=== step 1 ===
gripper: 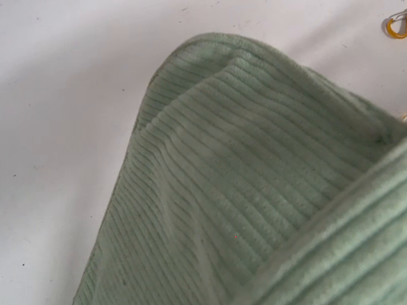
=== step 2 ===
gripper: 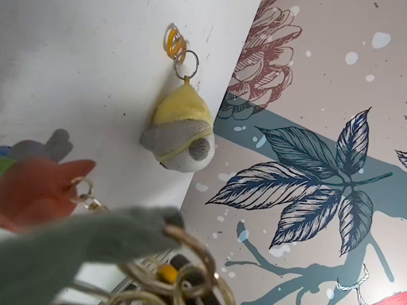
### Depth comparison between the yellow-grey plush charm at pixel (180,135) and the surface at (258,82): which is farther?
the surface at (258,82)

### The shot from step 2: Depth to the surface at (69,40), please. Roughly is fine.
190 mm

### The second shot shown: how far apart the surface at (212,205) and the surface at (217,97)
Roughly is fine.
247 mm

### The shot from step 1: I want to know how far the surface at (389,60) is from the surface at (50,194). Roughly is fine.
337 mm

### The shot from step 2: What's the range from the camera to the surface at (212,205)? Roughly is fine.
728 mm

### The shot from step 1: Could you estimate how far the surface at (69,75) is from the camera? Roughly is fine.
313 mm

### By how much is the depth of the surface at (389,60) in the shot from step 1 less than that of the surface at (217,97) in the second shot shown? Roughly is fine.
255 mm

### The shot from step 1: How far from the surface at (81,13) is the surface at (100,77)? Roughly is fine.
61 mm

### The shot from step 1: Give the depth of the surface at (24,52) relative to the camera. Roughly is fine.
316 mm

